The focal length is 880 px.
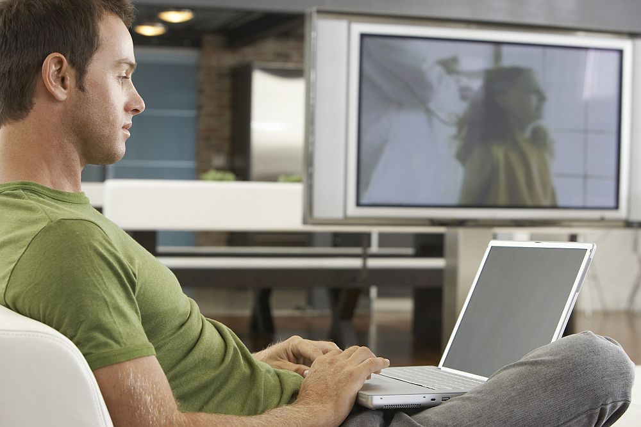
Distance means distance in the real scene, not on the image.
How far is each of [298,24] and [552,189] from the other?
5191mm

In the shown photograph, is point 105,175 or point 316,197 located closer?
point 316,197

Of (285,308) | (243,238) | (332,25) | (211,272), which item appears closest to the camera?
(332,25)

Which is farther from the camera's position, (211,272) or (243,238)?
(243,238)

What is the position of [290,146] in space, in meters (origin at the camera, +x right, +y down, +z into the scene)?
(-0.28, -0.63, 8.37)

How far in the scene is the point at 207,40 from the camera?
29.8ft

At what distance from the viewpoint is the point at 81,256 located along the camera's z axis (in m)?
1.01

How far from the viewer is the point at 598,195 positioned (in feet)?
9.91

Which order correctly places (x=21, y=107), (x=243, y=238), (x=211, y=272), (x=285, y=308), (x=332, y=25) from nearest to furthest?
(x=21, y=107) < (x=332, y=25) < (x=211, y=272) < (x=285, y=308) < (x=243, y=238)

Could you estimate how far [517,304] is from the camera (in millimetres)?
1612

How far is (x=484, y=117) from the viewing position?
2908 mm

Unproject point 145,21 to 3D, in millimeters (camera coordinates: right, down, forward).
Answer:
(-1653, -1820, 8312)

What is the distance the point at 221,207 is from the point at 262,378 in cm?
276

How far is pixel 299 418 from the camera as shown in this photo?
1180 millimetres

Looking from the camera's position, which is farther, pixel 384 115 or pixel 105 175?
pixel 105 175

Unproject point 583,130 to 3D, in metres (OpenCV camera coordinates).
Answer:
(0.89, -0.28, 2.98)

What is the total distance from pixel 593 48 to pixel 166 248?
2367 mm

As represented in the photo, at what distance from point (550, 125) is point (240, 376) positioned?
1.96 m

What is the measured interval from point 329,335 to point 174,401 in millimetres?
3939

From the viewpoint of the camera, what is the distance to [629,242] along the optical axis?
7039mm

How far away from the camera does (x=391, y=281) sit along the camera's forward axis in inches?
181

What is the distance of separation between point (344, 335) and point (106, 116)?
140 inches

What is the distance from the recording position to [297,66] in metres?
8.59
